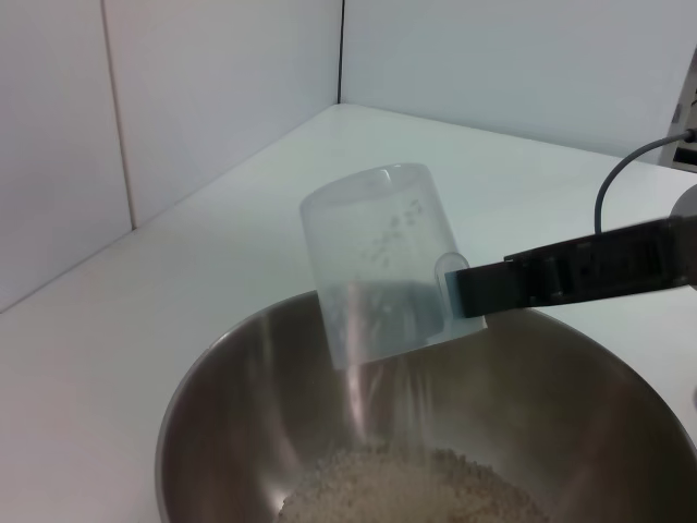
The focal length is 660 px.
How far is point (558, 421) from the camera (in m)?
0.348
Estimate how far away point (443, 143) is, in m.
0.777
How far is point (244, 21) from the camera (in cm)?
63.1
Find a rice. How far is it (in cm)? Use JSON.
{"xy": [408, 491], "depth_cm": 35.5}
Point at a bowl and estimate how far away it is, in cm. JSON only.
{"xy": [219, 404], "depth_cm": 31.5}
